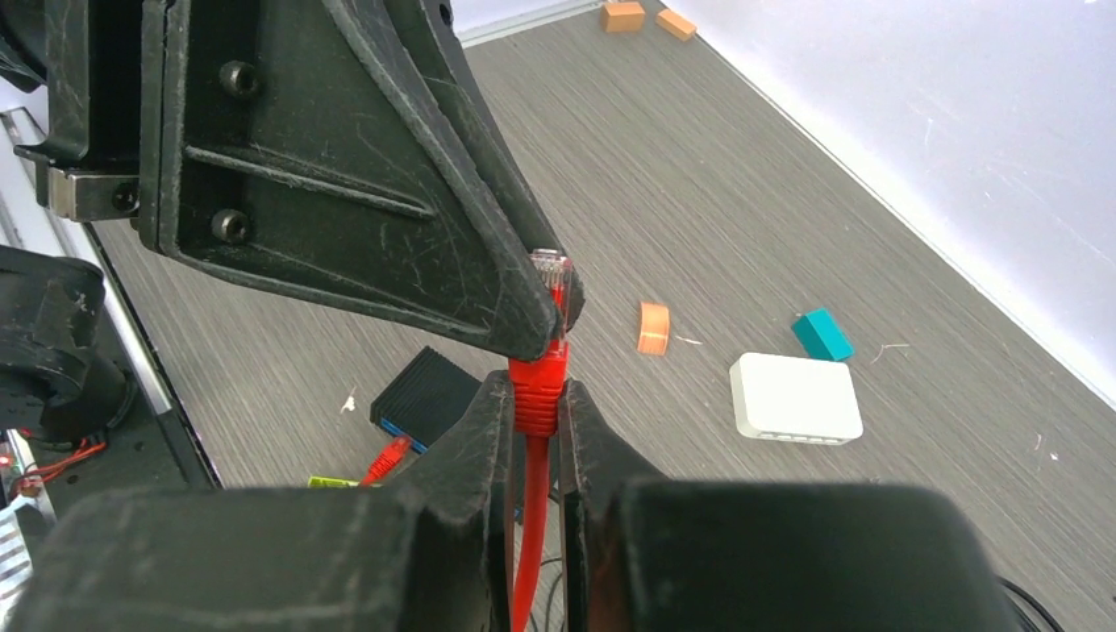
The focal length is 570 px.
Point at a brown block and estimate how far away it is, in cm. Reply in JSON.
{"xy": [621, 25], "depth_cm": 71.8}
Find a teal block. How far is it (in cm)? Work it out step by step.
Pixel: (819, 335)
Edge pixels: (805, 313), (836, 359)
Span in the image = √((836 − 805)² + (359 − 313)²) = 55 px
Real span ≈ 4.9 cm
Depth = focal length × real span / span in the image = 570 × 4.9 / 55 = 50.8 cm
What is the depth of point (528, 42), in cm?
68.3
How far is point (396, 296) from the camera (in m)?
0.121
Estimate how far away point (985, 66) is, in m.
0.541
